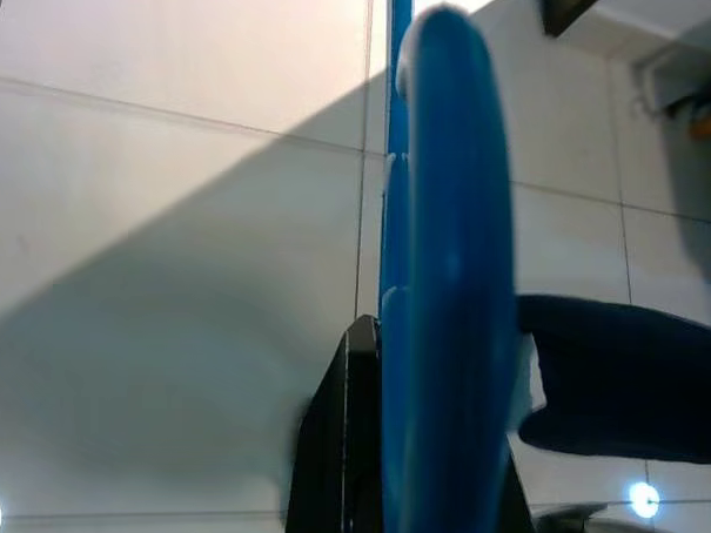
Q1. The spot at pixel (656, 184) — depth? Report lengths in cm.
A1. Roughly 98.5cm from the viewpoint.

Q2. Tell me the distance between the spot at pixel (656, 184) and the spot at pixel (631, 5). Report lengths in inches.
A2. 14.0in

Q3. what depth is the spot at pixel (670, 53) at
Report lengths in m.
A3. Looks like 1.031m.

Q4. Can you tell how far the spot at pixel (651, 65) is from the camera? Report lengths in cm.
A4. Estimated at 106.4cm.

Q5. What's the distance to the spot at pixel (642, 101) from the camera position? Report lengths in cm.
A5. It's about 102.6cm away.

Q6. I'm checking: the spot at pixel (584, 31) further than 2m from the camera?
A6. no

